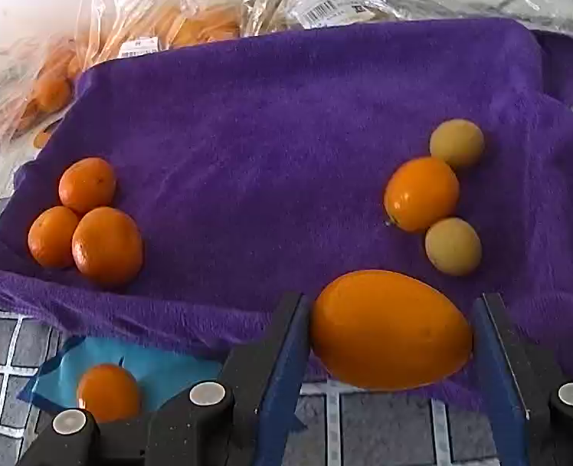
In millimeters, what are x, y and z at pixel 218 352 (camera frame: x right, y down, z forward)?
(-31, 53, 204)

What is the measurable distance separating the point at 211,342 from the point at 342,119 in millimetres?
158

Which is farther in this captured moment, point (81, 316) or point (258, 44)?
point (258, 44)

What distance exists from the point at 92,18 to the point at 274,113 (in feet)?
0.803

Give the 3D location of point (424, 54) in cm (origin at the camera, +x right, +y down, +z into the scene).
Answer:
(8.4, -11.2, 27.2)

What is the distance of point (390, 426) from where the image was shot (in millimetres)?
174

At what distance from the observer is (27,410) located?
231 mm

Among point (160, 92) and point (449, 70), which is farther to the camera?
point (160, 92)

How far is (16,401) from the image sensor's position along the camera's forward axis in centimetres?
23.8

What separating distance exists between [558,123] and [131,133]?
293 millimetres

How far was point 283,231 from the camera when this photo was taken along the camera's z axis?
0.244 m

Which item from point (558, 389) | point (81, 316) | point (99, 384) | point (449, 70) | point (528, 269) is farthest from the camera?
point (449, 70)

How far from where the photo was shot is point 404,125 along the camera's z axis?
261 millimetres

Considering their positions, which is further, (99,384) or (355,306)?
(99,384)

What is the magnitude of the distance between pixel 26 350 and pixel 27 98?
24.7cm

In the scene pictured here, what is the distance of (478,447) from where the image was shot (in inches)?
6.13

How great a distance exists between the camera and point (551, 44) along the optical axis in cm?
24.0

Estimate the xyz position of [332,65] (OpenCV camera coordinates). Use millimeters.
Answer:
(29, -111, 300)

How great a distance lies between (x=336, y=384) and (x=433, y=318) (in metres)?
0.096

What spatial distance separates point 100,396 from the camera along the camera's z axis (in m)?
0.199

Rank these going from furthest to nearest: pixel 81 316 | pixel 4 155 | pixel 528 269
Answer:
pixel 4 155
pixel 81 316
pixel 528 269

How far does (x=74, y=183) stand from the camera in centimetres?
28.2

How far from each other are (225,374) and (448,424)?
115mm
